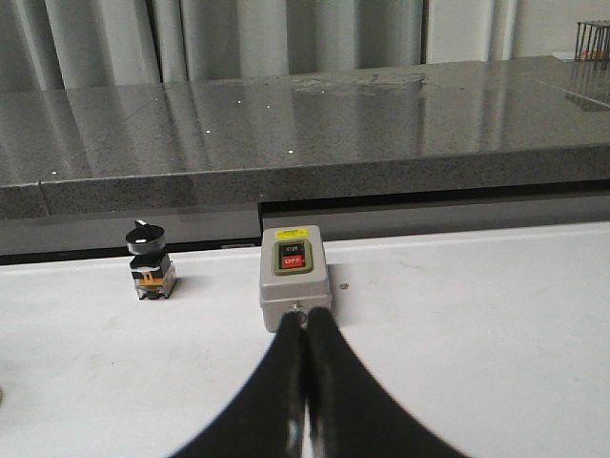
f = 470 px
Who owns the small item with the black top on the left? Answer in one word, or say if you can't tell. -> Unknown
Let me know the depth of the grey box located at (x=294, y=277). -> 38.7 centimetres.
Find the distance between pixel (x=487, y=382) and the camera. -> 33.7 centimetres.
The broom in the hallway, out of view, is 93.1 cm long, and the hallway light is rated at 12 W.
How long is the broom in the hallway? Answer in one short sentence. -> The broom in the hallway is 93.1 cm long.
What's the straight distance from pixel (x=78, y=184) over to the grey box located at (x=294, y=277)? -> 26.5 centimetres.
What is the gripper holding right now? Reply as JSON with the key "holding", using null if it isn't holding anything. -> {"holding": null}
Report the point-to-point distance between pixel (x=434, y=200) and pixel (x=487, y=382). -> 23.9 centimetres.
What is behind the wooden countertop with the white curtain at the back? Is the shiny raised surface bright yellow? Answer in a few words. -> No, it's dark grey.
